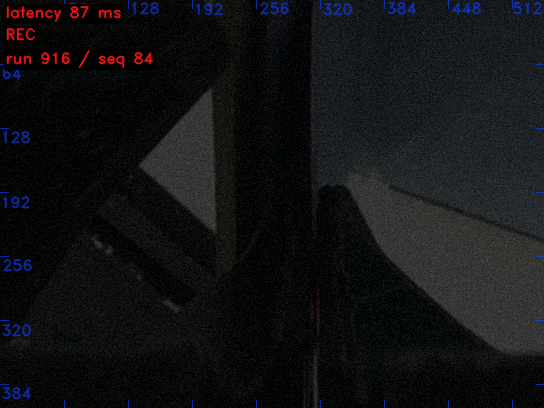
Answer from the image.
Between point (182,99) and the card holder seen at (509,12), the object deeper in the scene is the card holder seen at (509,12).
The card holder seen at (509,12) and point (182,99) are 4 inches apart.
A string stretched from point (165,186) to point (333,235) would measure 6 inches.
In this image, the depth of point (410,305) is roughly 4 inches.
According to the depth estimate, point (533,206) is 8 inches from the camera.
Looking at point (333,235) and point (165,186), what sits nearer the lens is point (333,235).
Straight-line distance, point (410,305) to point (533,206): 5 inches.
